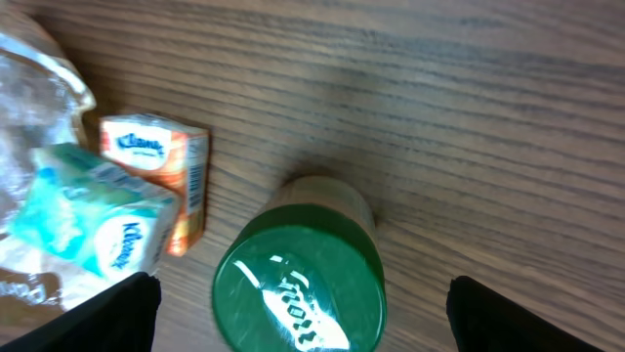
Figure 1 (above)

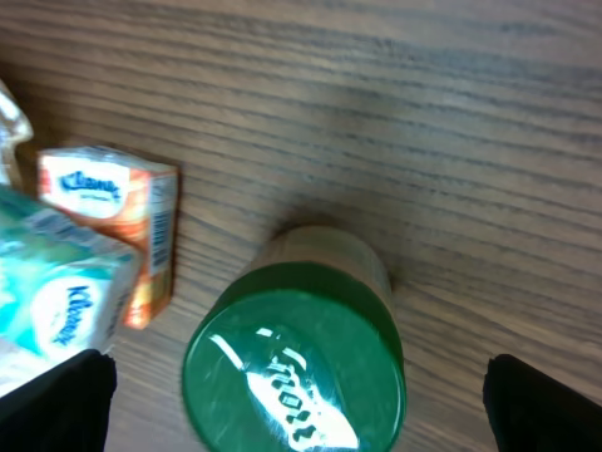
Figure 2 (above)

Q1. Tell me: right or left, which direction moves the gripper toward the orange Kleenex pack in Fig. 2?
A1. left

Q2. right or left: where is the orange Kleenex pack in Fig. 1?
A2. left

